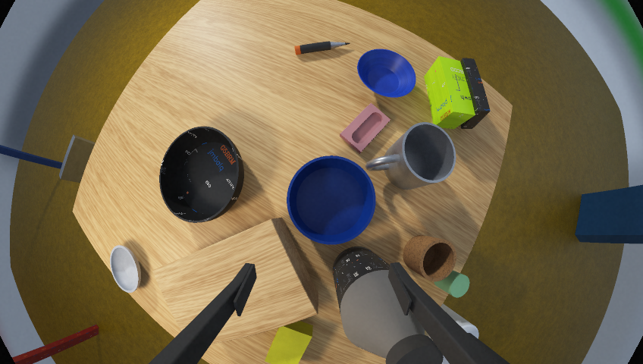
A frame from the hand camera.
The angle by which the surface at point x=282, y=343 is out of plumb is 90 deg.
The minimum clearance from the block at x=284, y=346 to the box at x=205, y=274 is 0.5 in.
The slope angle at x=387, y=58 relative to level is 51 deg.
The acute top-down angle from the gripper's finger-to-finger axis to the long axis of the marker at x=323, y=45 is 11 deg.
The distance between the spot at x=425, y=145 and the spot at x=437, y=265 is 6.9 in.
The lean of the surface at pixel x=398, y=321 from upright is 26 deg.
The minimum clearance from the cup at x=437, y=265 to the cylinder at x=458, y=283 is 0.8 in.
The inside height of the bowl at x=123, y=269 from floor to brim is 0.9 in.
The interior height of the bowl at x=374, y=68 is 1.0 in.
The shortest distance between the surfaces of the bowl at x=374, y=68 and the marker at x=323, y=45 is 2.0 in.
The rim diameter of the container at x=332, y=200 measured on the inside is 4.1 in.
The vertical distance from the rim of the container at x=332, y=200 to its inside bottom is 1.6 in.
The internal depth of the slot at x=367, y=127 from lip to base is 0.3 in.
